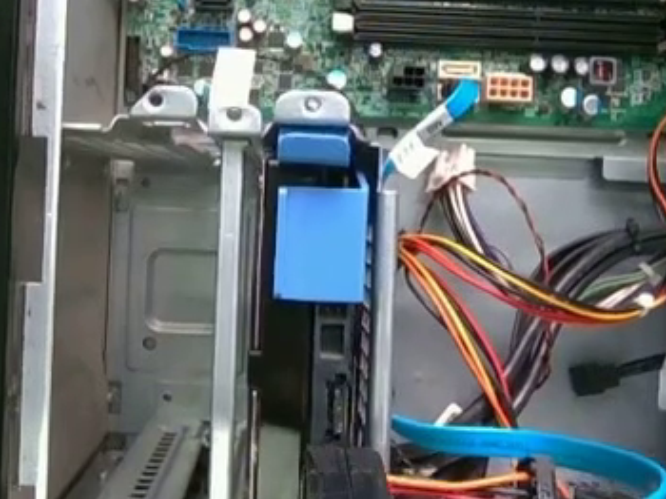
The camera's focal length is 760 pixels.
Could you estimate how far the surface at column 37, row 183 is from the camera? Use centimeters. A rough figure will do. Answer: 16cm
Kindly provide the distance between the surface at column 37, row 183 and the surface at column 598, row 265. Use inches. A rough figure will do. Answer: 8in
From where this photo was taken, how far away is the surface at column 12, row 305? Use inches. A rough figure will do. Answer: 6in
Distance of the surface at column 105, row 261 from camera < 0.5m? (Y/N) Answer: Y
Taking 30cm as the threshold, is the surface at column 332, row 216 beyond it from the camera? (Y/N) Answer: N
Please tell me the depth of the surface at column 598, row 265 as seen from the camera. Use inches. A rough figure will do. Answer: 11in
